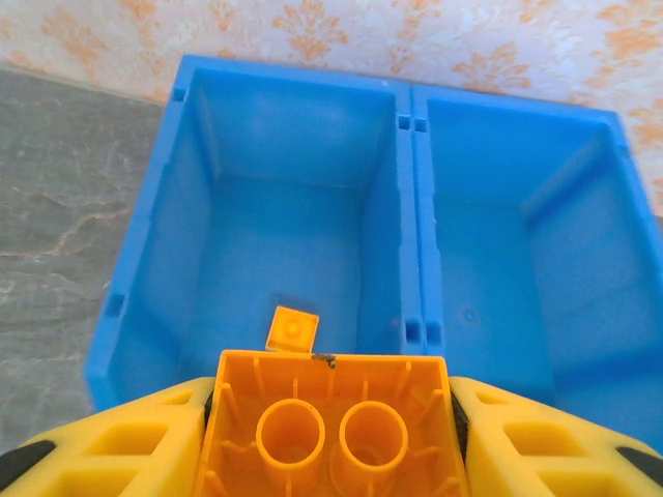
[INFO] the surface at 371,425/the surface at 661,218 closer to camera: the surface at 371,425
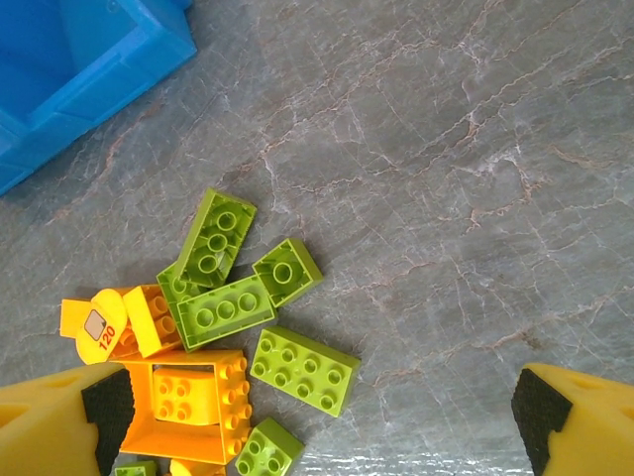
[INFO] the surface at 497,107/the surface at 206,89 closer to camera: the surface at 497,107
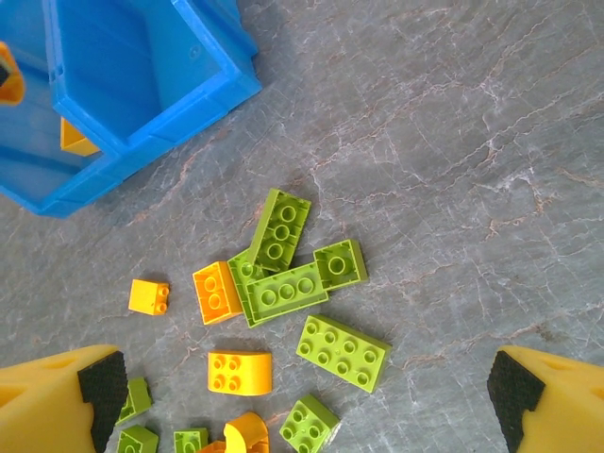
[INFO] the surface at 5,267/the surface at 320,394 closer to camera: the surface at 320,394
